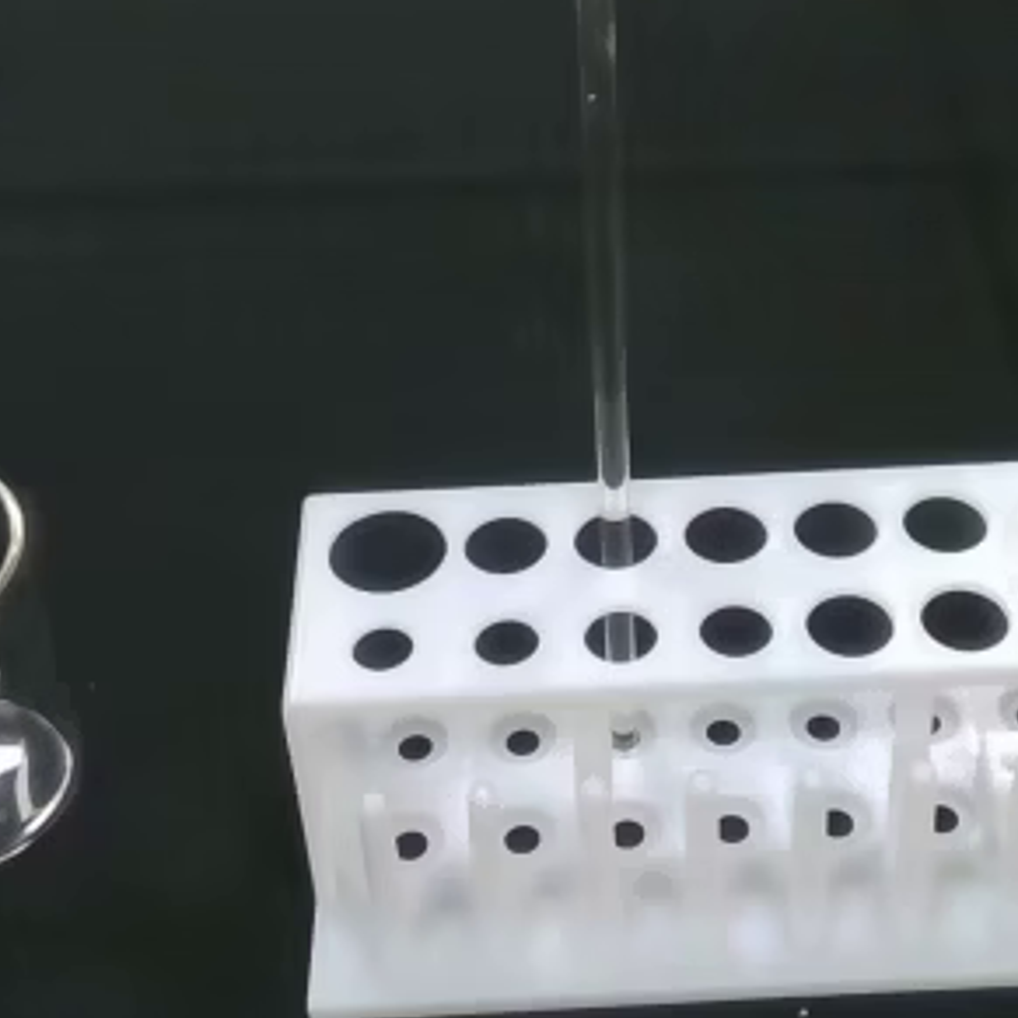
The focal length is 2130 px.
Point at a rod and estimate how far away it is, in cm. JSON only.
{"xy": [606, 257], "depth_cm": 50.8}
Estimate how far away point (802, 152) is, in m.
0.819
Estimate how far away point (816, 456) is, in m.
0.696
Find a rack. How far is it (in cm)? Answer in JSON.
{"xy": [722, 764], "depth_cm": 56.1}
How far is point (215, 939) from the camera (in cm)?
56.6
